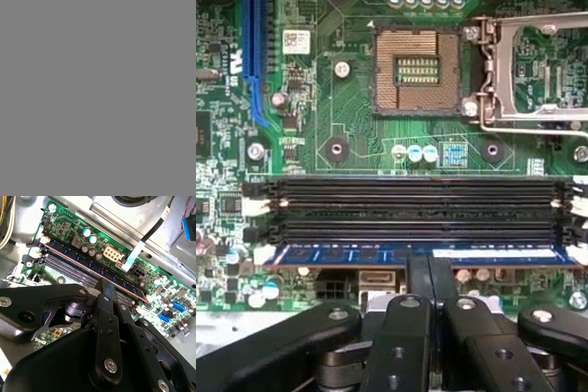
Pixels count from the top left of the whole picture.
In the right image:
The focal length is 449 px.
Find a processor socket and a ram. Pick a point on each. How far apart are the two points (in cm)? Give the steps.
Processor socket: pixel (418, 70), depth ≈ 21.4 cm
Ram: pixel (509, 253), depth ≈ 19.9 cm
Gap across the image ≈ 9.2 cm
Depth gap = 21.4 - 19.9 = 1.5 cm
Distance = √(gap across the image² + depth gap²) = √(9.2² + 1.5²) = 9.3 cm
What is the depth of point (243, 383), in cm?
8.3
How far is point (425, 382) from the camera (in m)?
0.079
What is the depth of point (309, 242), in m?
0.211
